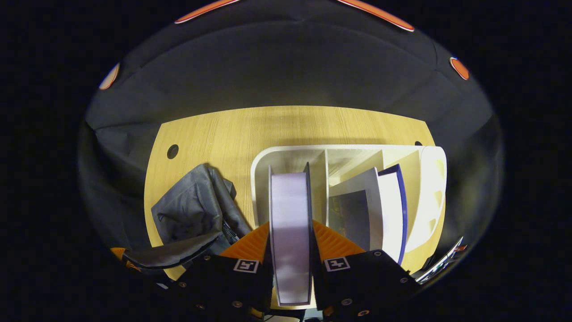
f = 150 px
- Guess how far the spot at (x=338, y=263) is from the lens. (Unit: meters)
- 0.061 m
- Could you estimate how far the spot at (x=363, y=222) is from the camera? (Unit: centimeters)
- 11.5 cm
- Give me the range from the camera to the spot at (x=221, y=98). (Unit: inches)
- 12.9 in
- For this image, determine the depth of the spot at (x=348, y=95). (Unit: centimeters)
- 32.4 cm
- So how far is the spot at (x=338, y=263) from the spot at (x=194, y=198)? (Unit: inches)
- 12.9 in
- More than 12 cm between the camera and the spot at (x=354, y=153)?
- yes
